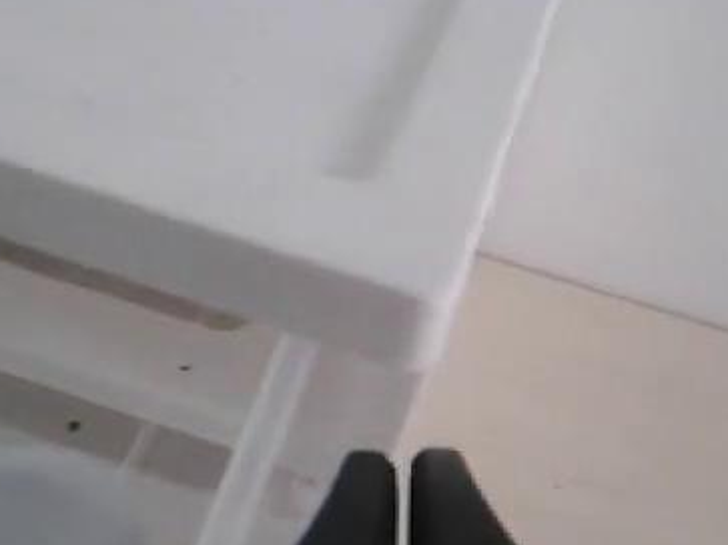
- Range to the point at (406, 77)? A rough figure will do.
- It's roughly 18 cm from the lens.
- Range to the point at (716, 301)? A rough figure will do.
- It's roughly 48 cm from the lens.
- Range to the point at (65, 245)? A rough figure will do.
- It's roughly 16 cm from the lens.
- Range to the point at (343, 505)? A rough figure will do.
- It's roughly 10 cm from the lens.
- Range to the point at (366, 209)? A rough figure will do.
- It's roughly 16 cm from the lens.
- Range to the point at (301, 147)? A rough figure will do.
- It's roughly 17 cm from the lens.
